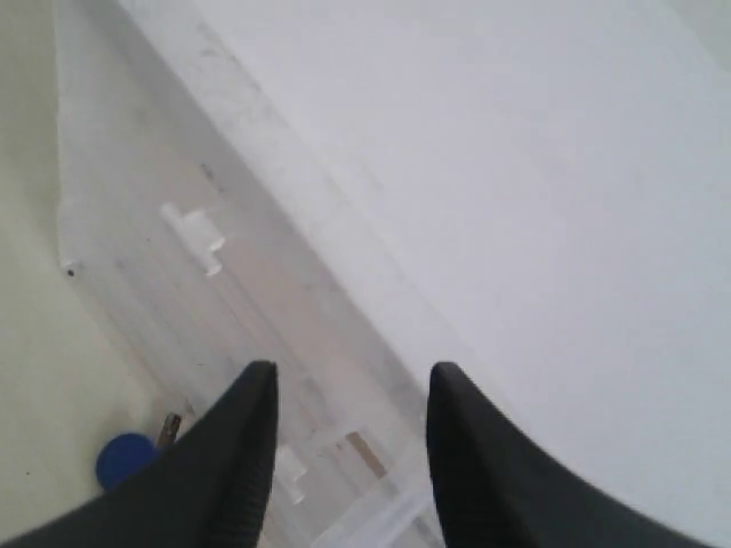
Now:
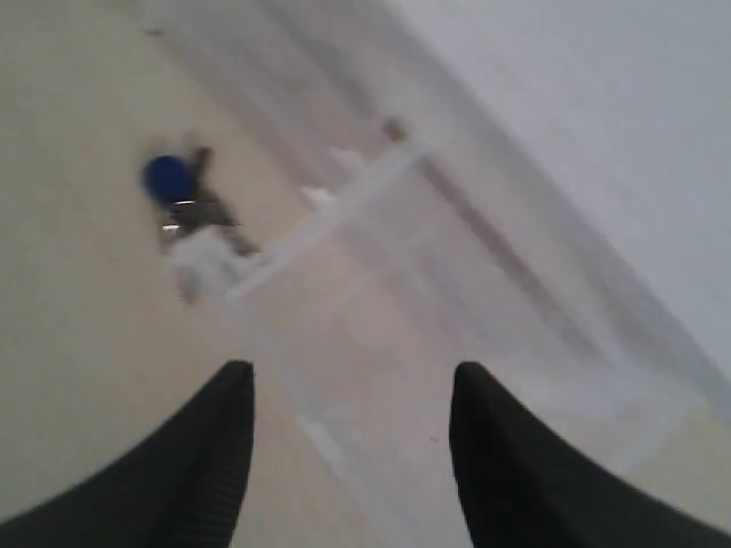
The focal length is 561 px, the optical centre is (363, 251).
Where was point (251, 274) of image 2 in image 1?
out of view
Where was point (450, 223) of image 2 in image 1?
hidden
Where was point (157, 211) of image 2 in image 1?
hidden
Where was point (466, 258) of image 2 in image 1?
hidden
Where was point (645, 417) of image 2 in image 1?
out of view
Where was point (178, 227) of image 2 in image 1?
hidden
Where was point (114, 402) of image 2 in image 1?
out of view
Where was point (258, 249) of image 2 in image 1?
hidden
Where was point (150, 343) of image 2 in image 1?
out of view
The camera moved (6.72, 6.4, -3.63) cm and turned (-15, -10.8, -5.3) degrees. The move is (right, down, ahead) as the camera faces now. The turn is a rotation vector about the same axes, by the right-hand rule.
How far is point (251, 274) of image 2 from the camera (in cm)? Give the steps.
Same point in image 1: out of view, so can't triangulate
Depth by eye ≈ 38.9 cm
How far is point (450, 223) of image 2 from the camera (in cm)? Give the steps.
Same point in image 1: hidden, so can't triangulate
Depth by eye ≈ 44.1 cm
